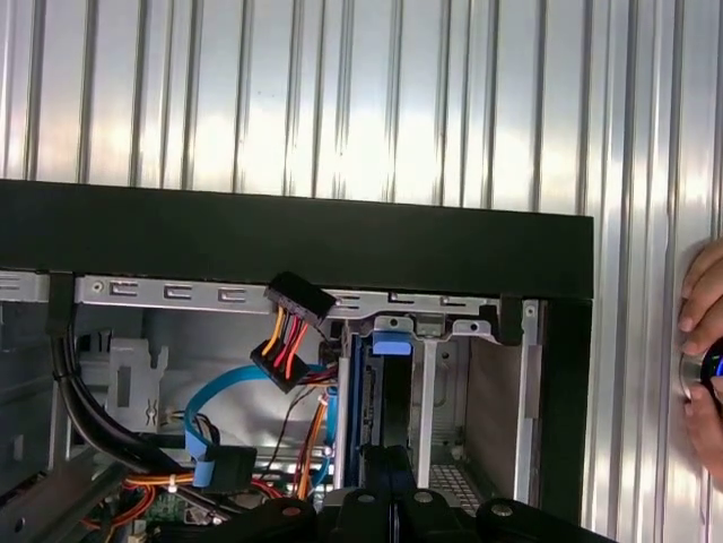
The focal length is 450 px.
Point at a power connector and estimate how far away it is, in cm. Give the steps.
Location: (296, 301)
Endpoints: (271, 279), (328, 314)
Apparent size = √((328 − 271)² + (314 − 279)²) = 67 px
Physical size ≈ 2.5 cm
Distance from the camera = focal length × physical size ÷ apparent size = 450 × 2.5 ÷ 67 = 16.8 cm
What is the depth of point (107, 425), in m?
0.228
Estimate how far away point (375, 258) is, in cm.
18.2
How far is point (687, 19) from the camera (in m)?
0.374
